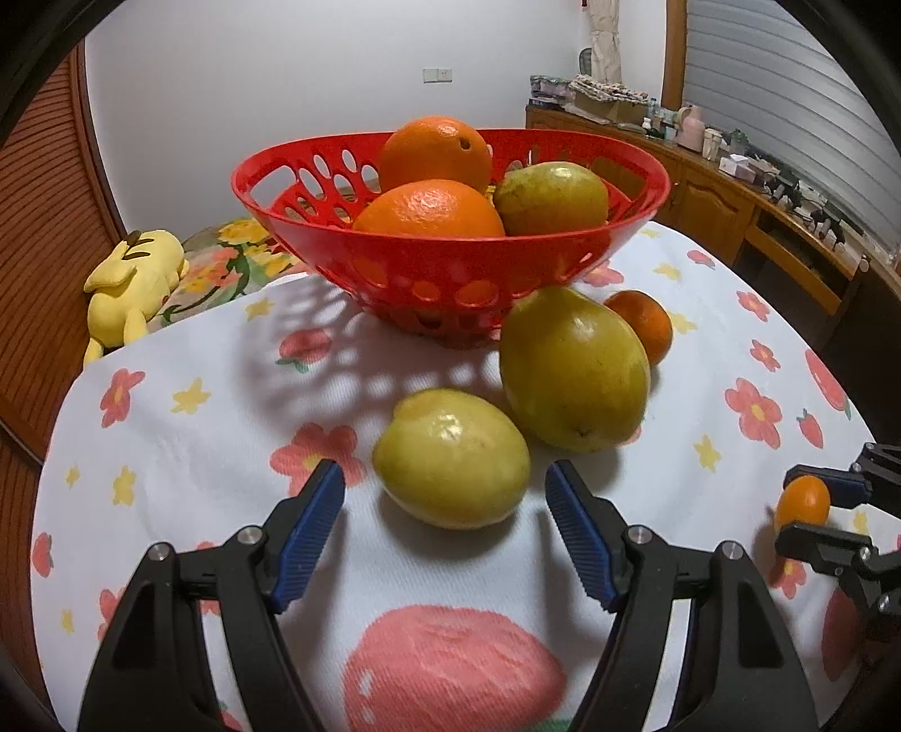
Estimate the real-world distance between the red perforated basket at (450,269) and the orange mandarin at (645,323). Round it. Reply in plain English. The red perforated basket at (450,269) and the orange mandarin at (645,323) sit about 10 cm from each other.
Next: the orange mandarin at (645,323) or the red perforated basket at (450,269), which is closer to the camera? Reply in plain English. Between the orange mandarin at (645,323) and the red perforated basket at (450,269), the one more in the foreground is the red perforated basket.
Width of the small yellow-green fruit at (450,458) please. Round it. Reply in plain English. A gripper closing on the small yellow-green fruit at (450,458) needs an opening of about 5 cm.
